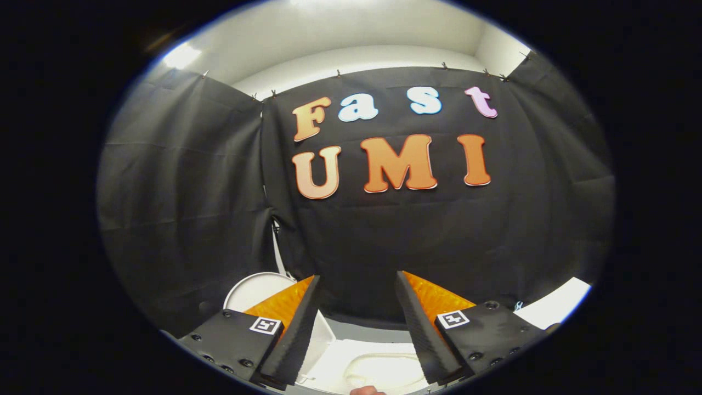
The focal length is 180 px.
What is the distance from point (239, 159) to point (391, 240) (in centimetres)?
117.9

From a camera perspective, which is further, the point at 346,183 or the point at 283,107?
the point at 283,107

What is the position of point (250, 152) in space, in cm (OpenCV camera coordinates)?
(-79.9, -45.5, 113.4)

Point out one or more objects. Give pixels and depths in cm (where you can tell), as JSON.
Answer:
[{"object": "white rounded panel", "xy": [255, 290]}, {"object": "white toilet", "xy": [378, 365]}, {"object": "black cloth wall", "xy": [384, 231], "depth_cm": 99.1}]

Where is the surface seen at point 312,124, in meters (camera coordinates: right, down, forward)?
(-0.314, -0.655, 1.128)

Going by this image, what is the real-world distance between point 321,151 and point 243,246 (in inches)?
34.71

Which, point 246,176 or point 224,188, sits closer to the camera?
point 224,188

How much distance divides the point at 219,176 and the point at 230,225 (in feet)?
1.167

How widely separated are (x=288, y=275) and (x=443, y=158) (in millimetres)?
1499

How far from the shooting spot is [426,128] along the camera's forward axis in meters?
0.886

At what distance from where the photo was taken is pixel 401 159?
36.49 inches

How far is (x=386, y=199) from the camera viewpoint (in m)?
0.971

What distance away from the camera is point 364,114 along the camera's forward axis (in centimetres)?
100.9

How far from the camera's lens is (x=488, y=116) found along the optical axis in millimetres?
762

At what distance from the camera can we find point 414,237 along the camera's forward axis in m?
0.933

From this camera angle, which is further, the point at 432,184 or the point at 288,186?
the point at 288,186

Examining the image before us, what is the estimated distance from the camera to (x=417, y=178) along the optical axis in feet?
2.966

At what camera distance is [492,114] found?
29.54 inches
